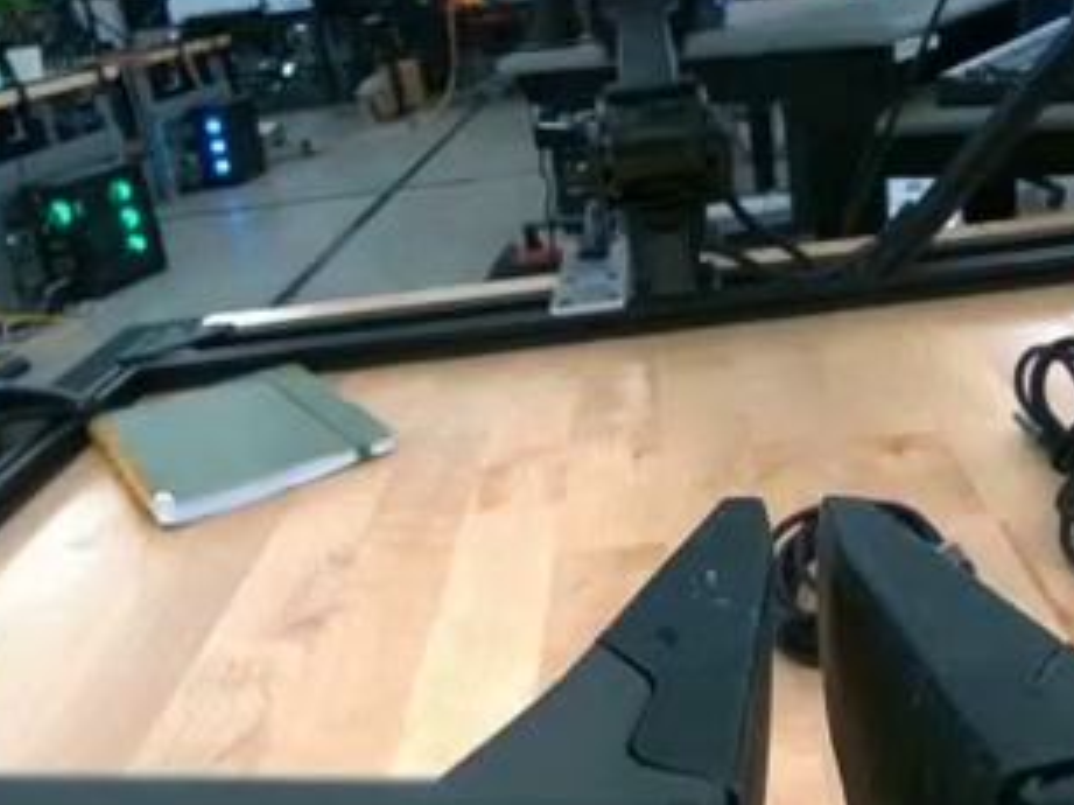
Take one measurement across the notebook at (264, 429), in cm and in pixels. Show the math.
Real size ≈ 12.8 cm
Endpoints: (121, 478), (347, 402)
Size in the image = sqrt((347 - 121)^2 + (478 - 402)^2) = 238 px
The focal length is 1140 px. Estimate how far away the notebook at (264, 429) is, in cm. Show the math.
Distance from the camera = focal length * real size / size in the image = 1140 * 12.8 / 238 = 61.3 cm
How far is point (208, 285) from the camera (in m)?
4.381
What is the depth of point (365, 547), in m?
0.524
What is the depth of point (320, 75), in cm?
567.7
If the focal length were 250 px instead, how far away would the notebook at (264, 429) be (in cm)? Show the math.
Distance from the camera = focal length * real size / size in the image = 250 * 12.8 / 238 = 13.4 cm
